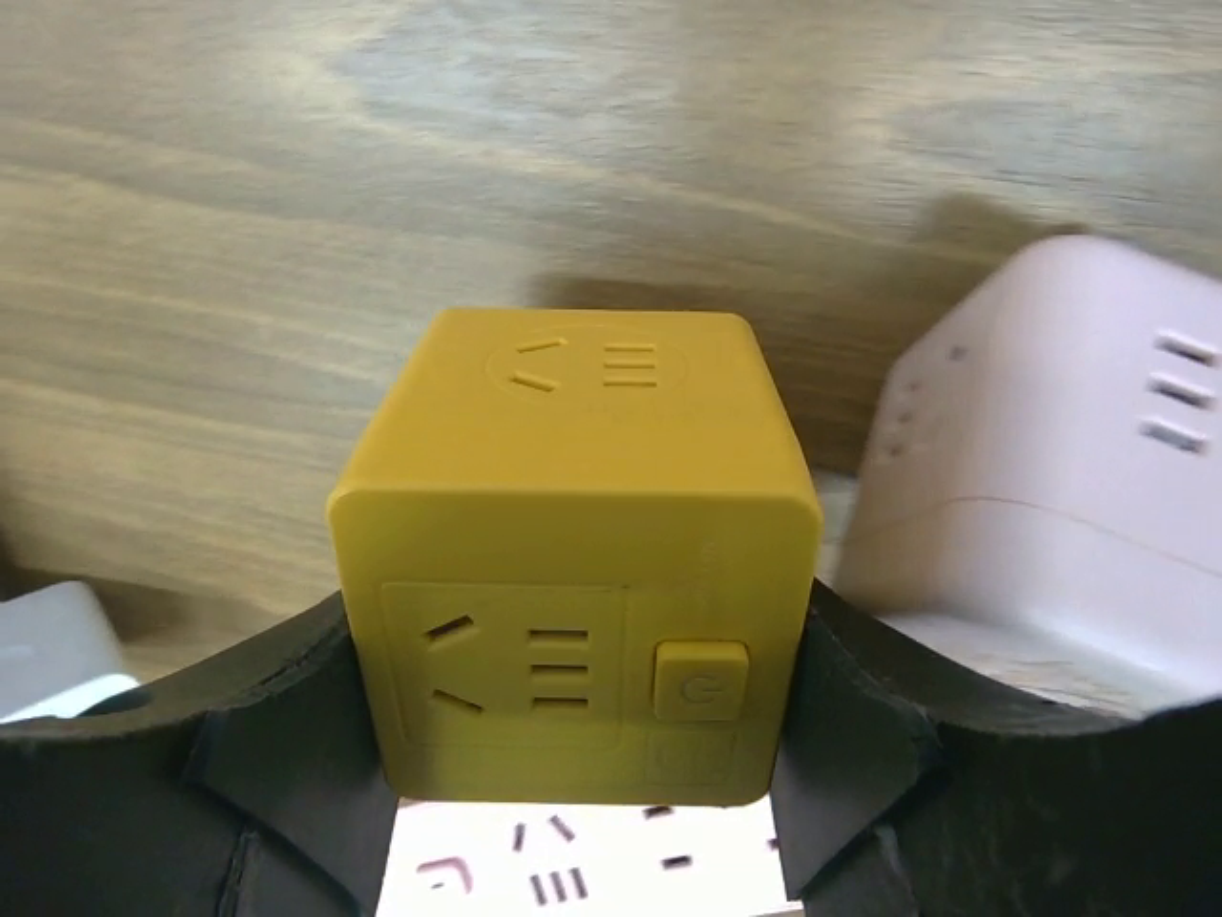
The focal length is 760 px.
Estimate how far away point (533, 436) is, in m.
0.10
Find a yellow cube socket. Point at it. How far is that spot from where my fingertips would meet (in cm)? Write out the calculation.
Where the fingertips would meet: at (588, 561), depth ≈ 14.9 cm
Yellow cube socket: at (573, 516), depth ≈ 8.7 cm
Ahead = object depth - fingertip depth = 8.7 - 14.9 = -6.2 cm
Right of the fingertips ≈ 0.0 cm
Down from the fingertips ≈ -1.3 cm
Total distance = sqrt(ahead^2 + right^2 + down^2) = sqrt((-6.2)^2 + 0.0^2 + (-1.3)^2) = 6.3 cm
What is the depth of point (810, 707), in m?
0.10
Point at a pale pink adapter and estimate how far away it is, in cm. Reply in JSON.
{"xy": [1070, 516], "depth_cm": 8.7}
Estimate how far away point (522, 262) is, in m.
0.16
